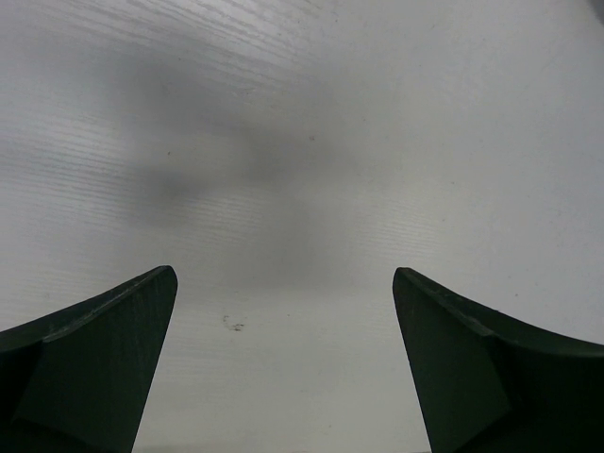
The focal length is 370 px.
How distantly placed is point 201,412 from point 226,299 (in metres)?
0.099

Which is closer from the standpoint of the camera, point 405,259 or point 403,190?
point 403,190

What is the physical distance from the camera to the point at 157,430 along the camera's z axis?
0.856 ft

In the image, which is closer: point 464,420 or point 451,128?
point 464,420

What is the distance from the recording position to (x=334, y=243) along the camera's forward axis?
23.2 centimetres

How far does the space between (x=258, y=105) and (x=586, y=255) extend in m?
0.302

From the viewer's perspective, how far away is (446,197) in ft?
0.791

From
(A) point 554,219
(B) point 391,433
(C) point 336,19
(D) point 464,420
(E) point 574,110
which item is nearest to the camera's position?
(D) point 464,420

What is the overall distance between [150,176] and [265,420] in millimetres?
209

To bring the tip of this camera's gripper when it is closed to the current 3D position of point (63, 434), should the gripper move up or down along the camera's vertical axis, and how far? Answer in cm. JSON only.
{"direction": "down", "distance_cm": 2.7}

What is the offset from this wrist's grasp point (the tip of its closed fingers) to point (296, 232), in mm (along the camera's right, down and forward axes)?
(5, -17, 73)

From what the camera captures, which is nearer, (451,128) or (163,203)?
(163,203)

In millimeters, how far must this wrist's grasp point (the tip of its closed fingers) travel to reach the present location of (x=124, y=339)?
64

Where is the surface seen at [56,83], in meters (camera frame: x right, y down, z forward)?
(-0.105, -0.065, 0.158)

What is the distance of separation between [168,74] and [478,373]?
0.551ft

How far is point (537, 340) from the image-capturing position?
7.4cm

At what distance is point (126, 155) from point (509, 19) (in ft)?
0.709

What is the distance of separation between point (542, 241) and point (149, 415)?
0.318 m

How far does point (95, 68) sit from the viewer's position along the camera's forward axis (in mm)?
159

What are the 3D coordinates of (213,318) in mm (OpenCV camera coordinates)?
(-53, 54, 232)

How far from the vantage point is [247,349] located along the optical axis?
251mm

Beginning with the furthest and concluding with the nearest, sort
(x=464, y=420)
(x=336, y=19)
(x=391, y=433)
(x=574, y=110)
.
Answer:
(x=391, y=433) → (x=574, y=110) → (x=336, y=19) → (x=464, y=420)

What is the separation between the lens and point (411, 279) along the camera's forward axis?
0.420 ft

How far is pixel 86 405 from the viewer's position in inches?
3.43

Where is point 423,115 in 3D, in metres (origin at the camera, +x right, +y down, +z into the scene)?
(0.072, -0.067, 0.211)

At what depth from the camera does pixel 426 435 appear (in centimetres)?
35.9

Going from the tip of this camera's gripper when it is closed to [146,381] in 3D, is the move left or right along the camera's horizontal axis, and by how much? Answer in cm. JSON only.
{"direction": "left", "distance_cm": 4.5}
